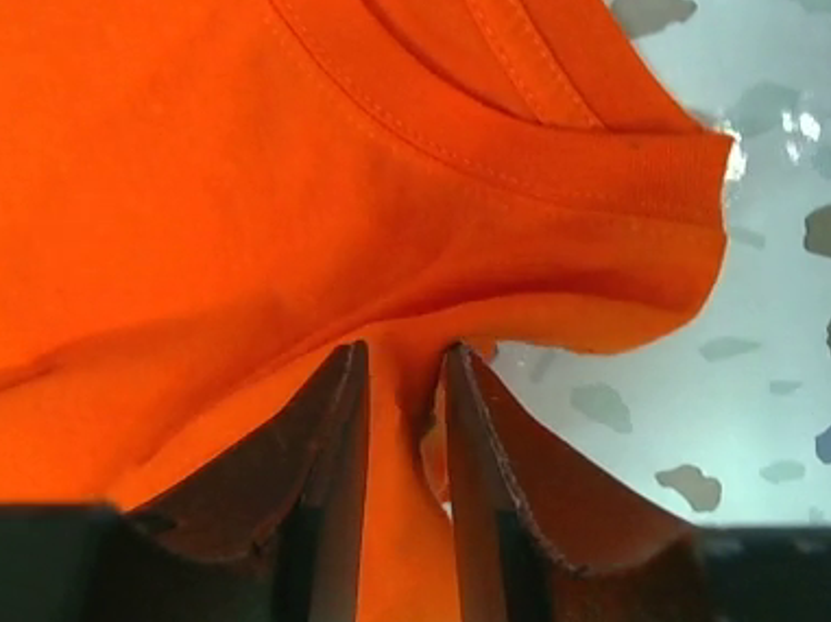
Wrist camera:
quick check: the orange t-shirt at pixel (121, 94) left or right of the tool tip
left
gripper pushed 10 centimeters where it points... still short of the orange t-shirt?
nope
